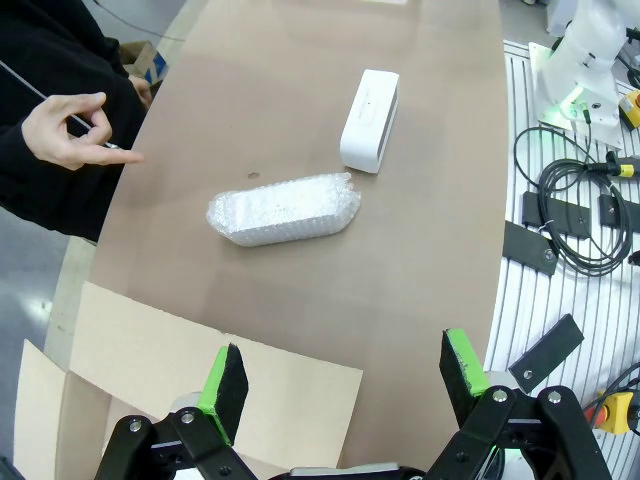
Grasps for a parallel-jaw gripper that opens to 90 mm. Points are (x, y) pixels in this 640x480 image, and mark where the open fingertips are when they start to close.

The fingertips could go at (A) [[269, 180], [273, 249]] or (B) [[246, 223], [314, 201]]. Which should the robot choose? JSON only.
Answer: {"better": "A", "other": "too_narrow"}

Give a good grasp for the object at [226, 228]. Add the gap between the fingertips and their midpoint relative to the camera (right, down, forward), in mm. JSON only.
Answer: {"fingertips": [[277, 247], [282, 179]], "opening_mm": 88, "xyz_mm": [-48, -38, 436]}

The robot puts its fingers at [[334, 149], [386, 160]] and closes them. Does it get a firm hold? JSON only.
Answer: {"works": false, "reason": "off_balance"}

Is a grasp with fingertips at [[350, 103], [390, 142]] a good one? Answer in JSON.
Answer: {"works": true}

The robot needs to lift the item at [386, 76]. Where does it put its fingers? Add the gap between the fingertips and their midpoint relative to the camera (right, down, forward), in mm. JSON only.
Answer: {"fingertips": [[347, 114], [395, 125]], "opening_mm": 67, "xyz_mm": [69, -165, 459]}

